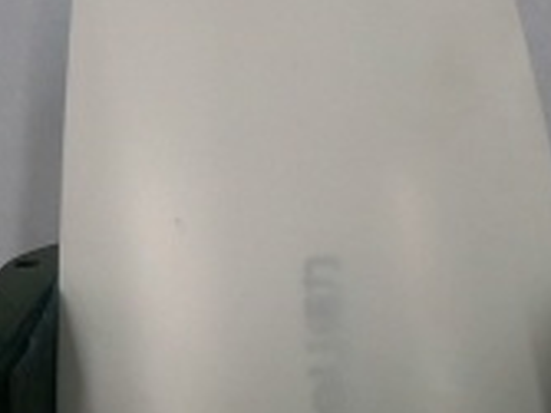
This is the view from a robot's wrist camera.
Estimate how far from the lens the spot at (80, 160) is.
1. 302 millimeters
2. 87 millimeters
3. 162 millimeters
4. 46 millimeters
2.
What's the depth to the spot at (1, 348)?
1. 32 millimeters
2. 70 millimeters
3. 154 millimeters
2.
If you measured straight from the spot at (80, 160) to the spot at (222, 34) with a ruler, what would you get?
1. 39 millimeters
2. 107 millimeters
3. 24 millimeters
4. 64 millimeters
3.
